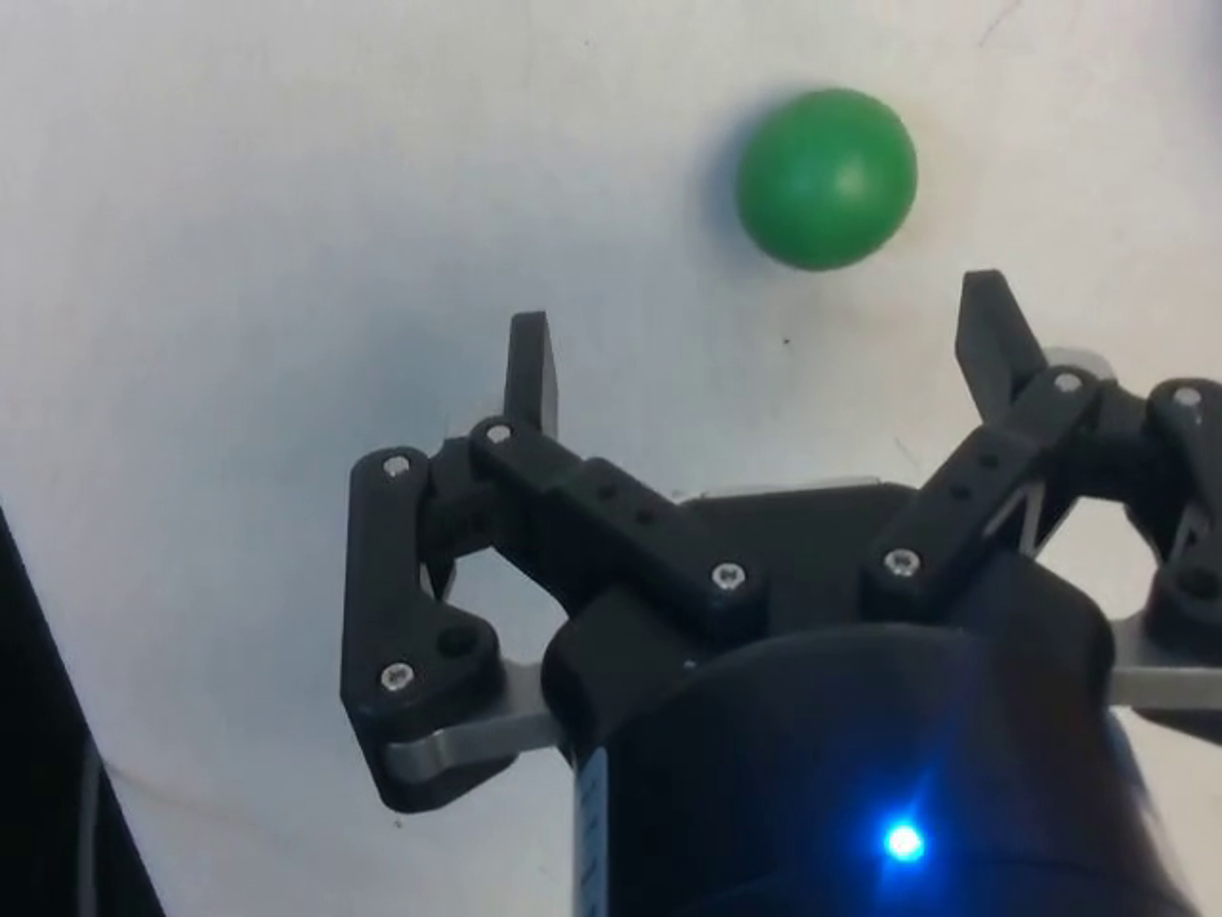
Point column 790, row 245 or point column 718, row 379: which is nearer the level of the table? Point column 718, row 379 is lower.
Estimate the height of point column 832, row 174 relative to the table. Its height is 3.8 cm.
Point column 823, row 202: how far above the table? It's 3.9 cm up.
